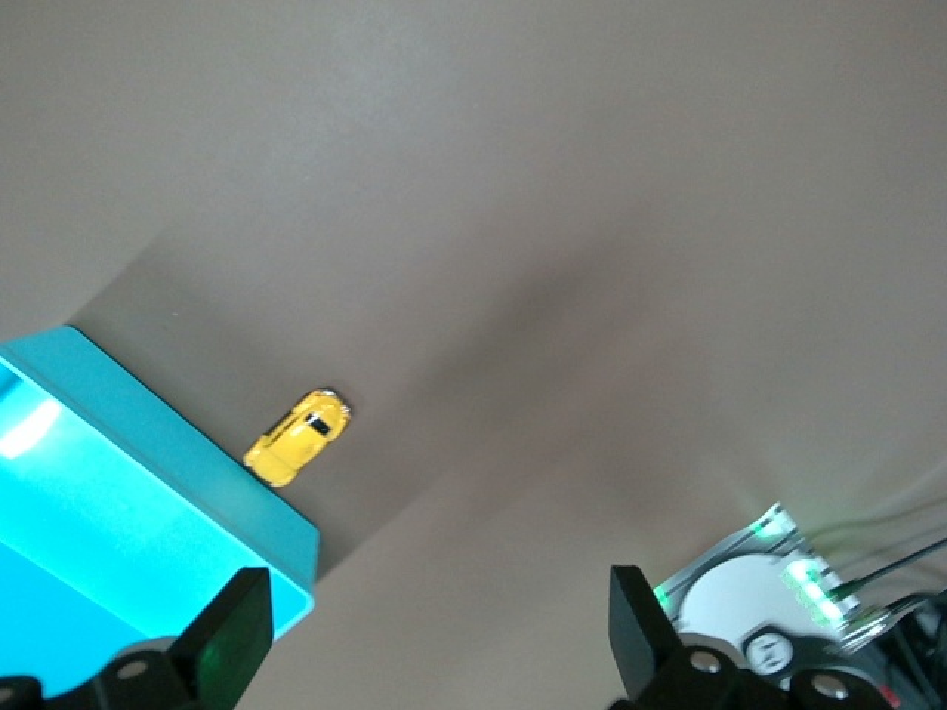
<question>Suppose a half-photo thumbnail must exclude the yellow beetle car. Which half, right or left, should it show?</question>
<answer>right</answer>
<question>Which side of the image, left or right, is nearer to the yellow beetle car?</question>
<answer>left</answer>
